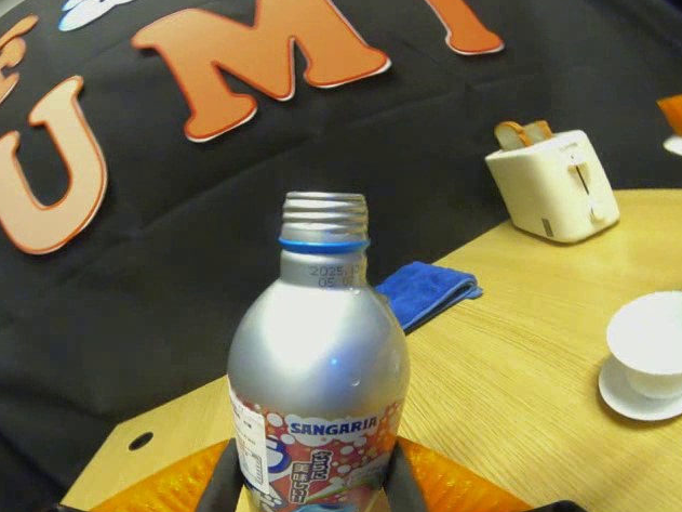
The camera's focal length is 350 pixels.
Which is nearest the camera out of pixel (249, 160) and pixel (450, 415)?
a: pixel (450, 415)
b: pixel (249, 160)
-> a: pixel (450, 415)
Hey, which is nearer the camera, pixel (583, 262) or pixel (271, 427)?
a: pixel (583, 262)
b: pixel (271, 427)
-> b: pixel (271, 427)
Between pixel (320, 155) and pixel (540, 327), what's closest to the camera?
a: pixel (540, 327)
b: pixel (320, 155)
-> a: pixel (540, 327)
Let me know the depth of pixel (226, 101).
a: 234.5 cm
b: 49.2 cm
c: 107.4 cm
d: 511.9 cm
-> b: 49.2 cm
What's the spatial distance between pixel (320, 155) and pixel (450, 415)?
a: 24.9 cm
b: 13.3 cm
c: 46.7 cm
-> c: 46.7 cm
